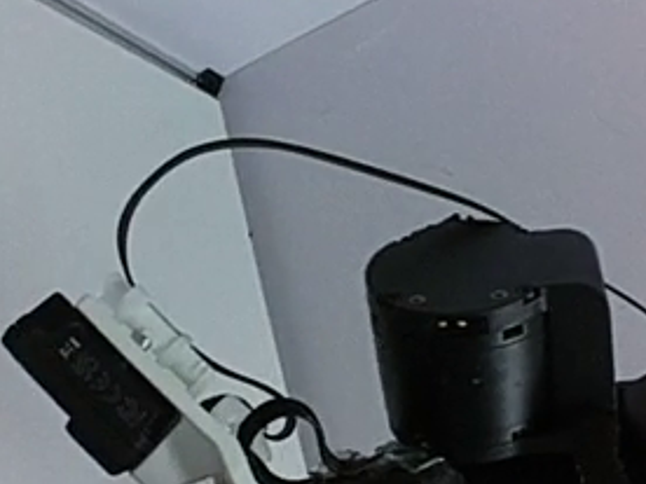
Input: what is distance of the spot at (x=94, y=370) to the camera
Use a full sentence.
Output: The spot at (x=94, y=370) sits 22.1 centimeters from the camera.
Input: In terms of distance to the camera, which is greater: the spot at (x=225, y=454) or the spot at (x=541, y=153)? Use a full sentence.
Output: Comparing the spot at (x=225, y=454) with the spot at (x=541, y=153), the object at greater depth is the spot at (x=541, y=153).
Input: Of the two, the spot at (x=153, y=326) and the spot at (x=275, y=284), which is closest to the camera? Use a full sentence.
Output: Out of the spot at (x=153, y=326) and the spot at (x=275, y=284), closest to the camera is the spot at (x=153, y=326).
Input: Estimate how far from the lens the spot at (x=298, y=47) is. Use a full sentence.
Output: The z-distance from the camera to the spot at (x=298, y=47) is 86.9 centimeters.
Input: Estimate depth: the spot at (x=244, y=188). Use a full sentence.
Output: The estimated depth of the spot at (x=244, y=188) from the camera is 85.8 centimeters.
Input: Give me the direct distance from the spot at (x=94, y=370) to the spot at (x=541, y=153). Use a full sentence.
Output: The spot at (x=541, y=153) lies at a distance from the spot at (x=94, y=370) of about 57.8 centimeters.
